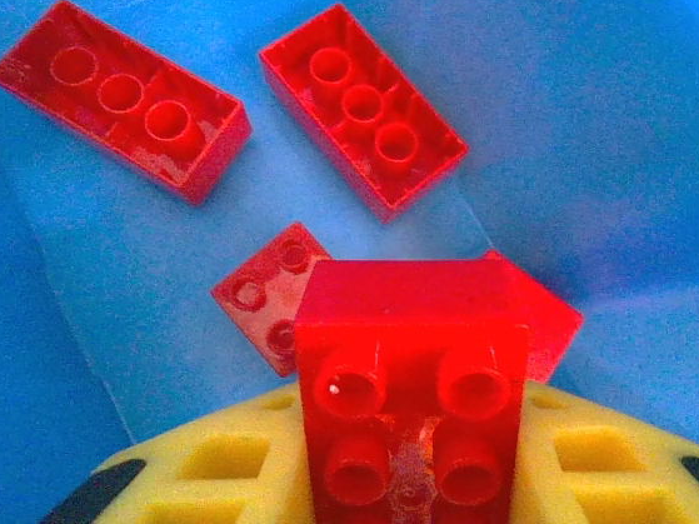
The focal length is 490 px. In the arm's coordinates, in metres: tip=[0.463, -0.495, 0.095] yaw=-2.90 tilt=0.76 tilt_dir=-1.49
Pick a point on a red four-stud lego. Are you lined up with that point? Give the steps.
Red four-stud lego: at (412, 397)
Spot straight below the gripper: (408, 409)
Offset right in the image ≈ -0.003 m
Offset up in the image ≈ 0.003 m
Image right, in the arm's axes = (cos(yaw), sin(yaw)) = (cos(-2.90), sin(-2.90)) = (-0.971, -0.239)
Image up, in the arm's axes = (-sin(yaw), cos(yaw)) = (0.239, -0.971)
Move = offset right × image right + offset up × image up = -0.003 × (-0.971, -0.239) + 0.003 × (0.239, -0.971) = (0.004, -0.002) m
New position = tip + move = (0.463, -0.495) + (0.004, -0.002) = (0.467, -0.497) m
Distance to move = √(0.004² + (-0.002)²) = 0.004 m
Lined up (within 0.02 m)? 0.004 < 0.02, so yes
